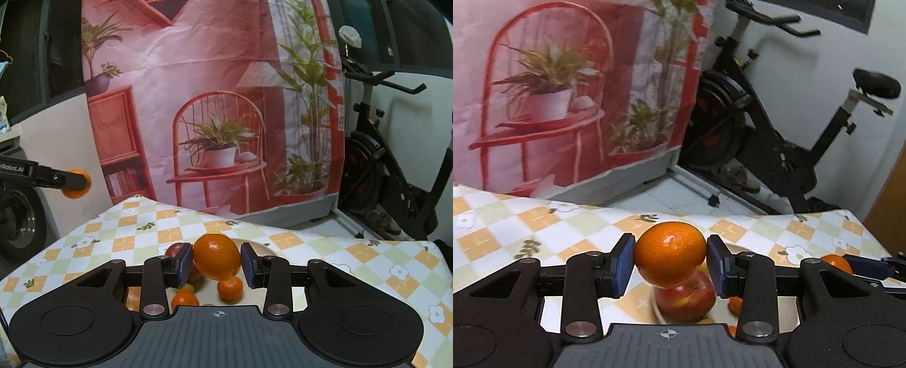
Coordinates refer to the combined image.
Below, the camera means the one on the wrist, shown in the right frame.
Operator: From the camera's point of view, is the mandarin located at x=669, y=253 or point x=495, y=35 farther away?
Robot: Measured from the camera, the farther of point x=495, y=35 and the mandarin located at x=669, y=253 is point x=495, y=35.
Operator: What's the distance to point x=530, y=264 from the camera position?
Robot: The z-distance from the camera to point x=530, y=264 is 3.5 inches.
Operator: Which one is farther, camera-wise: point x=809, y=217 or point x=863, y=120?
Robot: Ranking point x=809, y=217 and point x=863, y=120 by depth, the farther comes out as point x=863, y=120.
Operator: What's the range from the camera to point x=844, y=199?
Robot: In camera coordinates, point x=844, y=199 has a depth of 54.1 inches.
